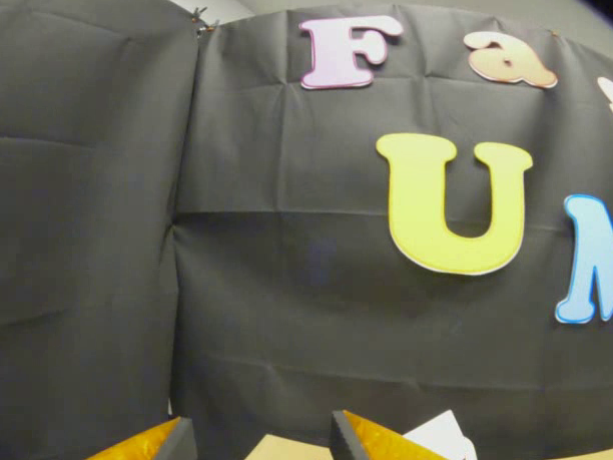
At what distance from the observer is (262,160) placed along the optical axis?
2.348 ft

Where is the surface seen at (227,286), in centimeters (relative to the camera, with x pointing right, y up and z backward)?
(-18.1, -14.5, -71.0)

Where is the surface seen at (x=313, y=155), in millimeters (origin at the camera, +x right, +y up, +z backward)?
(18, 181, -674)

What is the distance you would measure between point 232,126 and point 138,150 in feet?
0.799

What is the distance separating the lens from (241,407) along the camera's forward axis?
0.663m

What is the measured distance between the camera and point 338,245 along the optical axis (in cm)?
64.1

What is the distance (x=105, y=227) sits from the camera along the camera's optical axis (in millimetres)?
584

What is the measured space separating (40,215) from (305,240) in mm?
539

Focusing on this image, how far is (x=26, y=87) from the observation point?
1.298 ft

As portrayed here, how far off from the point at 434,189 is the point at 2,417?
994mm

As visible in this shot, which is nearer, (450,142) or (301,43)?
(450,142)

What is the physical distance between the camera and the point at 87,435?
446 mm

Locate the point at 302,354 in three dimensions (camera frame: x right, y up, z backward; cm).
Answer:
(-0.2, -30.0, -63.9)

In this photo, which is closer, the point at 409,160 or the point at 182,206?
the point at 409,160

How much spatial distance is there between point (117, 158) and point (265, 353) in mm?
604

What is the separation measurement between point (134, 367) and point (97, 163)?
0.540 metres

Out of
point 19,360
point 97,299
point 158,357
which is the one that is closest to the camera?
point 19,360

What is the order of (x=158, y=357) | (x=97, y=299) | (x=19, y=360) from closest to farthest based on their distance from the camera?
(x=19, y=360)
(x=97, y=299)
(x=158, y=357)

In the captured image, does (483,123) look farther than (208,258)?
No

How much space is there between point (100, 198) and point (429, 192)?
0.665 m

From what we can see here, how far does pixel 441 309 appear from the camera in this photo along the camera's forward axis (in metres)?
0.578

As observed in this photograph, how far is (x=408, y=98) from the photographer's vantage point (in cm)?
62.0

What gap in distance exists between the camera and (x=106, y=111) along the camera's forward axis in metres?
0.577
